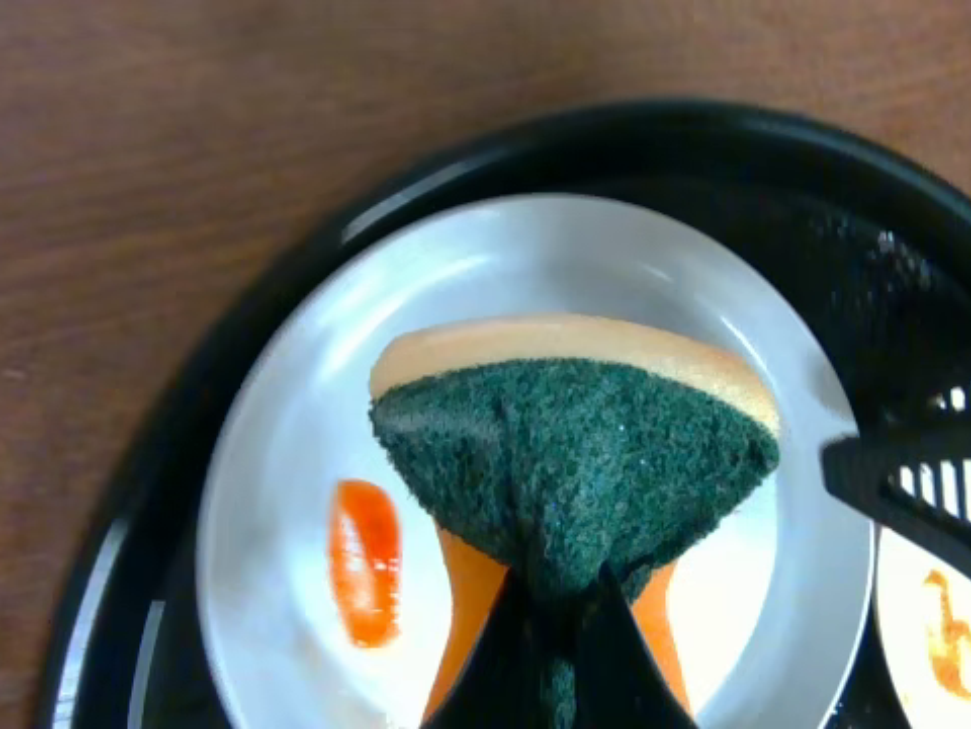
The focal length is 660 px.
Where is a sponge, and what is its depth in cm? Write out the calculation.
Location: (579, 428)
Edges: (397, 470), (778, 443)
Size in pixels = √((778 - 397)² + (470 - 443)²) = 382 px
True size ≈ 5.9 cm
Distance from the camera = focal length × true size / size in pixels = 660 × 5.9 / 382 = 10.2 cm
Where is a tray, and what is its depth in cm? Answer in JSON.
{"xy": [903, 274], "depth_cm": 24.0}
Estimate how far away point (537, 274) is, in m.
0.203
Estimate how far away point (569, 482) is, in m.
0.090
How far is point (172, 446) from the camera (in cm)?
17.0
